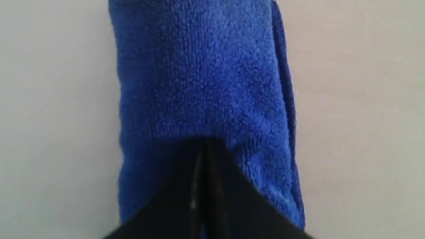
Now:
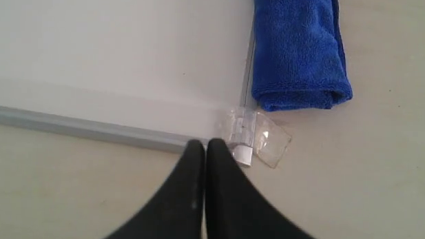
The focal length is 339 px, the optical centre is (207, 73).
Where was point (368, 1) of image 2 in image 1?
[339, 79]
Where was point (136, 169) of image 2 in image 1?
out of view
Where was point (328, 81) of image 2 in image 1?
out of view
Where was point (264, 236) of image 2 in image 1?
on the gripper
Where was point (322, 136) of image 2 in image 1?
out of view
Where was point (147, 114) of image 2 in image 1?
out of view
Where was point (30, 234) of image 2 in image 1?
out of view
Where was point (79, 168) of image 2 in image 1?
out of view
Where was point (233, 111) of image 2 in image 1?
out of view
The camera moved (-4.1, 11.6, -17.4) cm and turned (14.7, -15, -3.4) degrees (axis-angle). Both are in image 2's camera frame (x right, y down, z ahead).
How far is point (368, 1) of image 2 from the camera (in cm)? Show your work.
Match in image 1: (339, 79)
Lens distortion: small
Without the rotation = (339, 79) rotated by (-14.7, 15, 3.4) degrees = (462, 190)
Shift in y = 190 − 1 = 189 px
Pixels from centre = 190 − 73 = 117 px
Depth = (focal length × move down − pixels from centre × move ahead) ÷ shift = (339 × 11.6 − 117 × (-17.4)) ÷ 189 = (3932.4 − (-2035.8)) ÷ 189 = 5968.2 ÷ 189 = 31.6 cm
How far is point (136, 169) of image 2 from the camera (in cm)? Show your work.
Match in image 1: out of view, so can't triangulate
Depth ≈ 27.8 cm
